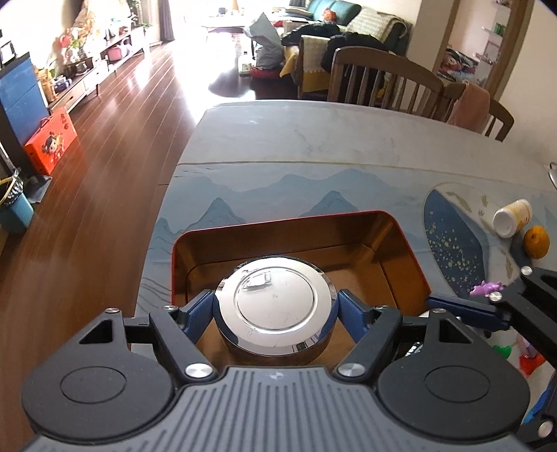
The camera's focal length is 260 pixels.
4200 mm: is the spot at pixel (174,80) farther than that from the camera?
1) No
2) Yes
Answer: 1) No
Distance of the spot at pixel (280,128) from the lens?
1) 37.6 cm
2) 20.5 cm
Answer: 1) 37.6 cm
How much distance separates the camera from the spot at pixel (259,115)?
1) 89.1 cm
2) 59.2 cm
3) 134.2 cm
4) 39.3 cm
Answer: 4) 39.3 cm
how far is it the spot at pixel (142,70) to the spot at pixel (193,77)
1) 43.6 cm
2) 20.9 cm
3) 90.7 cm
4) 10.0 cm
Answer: 3) 90.7 cm
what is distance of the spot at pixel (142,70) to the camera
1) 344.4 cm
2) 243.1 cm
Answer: 2) 243.1 cm
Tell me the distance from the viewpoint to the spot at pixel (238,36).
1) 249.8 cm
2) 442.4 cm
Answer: 1) 249.8 cm
